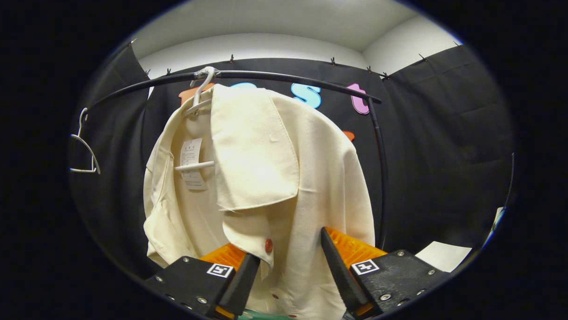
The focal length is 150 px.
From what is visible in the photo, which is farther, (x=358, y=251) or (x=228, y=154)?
(x=228, y=154)

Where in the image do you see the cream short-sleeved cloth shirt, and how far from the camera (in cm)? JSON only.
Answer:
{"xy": [269, 175], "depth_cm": 11.0}

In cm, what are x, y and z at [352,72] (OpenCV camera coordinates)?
(59.3, -87.4, 100.9)

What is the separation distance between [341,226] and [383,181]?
28.6cm

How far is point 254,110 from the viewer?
0.419 ft

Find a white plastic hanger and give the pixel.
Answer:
(195, 104)

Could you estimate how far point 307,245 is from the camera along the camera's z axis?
108mm

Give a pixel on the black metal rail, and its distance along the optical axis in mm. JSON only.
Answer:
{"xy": [287, 77], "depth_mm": 253}

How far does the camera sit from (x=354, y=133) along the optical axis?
3.034 feet

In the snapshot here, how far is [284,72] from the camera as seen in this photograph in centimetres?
91.3

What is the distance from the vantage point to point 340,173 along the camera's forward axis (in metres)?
0.112

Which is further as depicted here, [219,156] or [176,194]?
[176,194]

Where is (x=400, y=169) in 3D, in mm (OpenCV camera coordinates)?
(942, 84, 942)

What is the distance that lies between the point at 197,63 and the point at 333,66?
1.394m

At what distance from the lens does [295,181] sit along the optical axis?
11.3 centimetres

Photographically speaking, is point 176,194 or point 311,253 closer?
point 311,253

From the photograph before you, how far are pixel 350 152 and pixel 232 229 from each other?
0.115 metres

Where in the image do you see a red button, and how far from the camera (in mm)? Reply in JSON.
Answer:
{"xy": [269, 245], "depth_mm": 109}

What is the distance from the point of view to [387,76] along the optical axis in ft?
3.453

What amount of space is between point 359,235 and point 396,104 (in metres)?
1.465

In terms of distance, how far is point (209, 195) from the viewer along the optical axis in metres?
0.190
